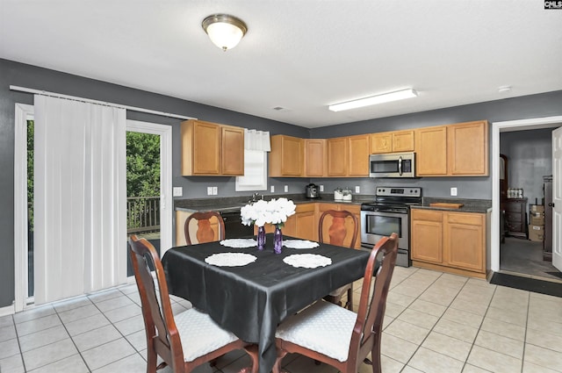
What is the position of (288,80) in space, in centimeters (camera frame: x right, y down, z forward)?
(9, -124, 336)

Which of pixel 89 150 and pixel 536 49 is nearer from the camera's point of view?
pixel 536 49

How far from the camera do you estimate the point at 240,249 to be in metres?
2.23

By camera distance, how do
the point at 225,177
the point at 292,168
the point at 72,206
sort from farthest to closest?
the point at 292,168 → the point at 225,177 → the point at 72,206

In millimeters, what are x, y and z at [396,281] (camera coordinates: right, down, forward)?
(1518, 1247, 3795)

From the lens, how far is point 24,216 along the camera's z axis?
2900mm

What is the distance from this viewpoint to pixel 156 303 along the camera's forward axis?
1457 mm

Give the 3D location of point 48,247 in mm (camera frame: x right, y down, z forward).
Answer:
(-2380, 630, 2957)

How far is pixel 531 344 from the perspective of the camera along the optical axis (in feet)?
7.55

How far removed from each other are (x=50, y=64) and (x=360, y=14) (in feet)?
9.81

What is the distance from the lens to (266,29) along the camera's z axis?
222 cm

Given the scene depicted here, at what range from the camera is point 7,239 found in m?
2.82

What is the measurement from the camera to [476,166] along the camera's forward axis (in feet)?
13.4

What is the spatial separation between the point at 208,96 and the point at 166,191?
144cm

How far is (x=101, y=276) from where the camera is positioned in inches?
131

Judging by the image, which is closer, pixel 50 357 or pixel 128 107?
pixel 50 357

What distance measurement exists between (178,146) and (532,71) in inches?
169

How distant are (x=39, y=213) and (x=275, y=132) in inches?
150

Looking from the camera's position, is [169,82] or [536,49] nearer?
[536,49]

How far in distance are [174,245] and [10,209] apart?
1.77m

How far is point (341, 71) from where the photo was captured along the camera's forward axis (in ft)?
10.1

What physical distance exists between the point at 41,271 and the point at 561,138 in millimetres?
6476

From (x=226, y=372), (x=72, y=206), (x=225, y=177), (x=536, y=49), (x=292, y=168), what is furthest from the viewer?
(x=292, y=168)
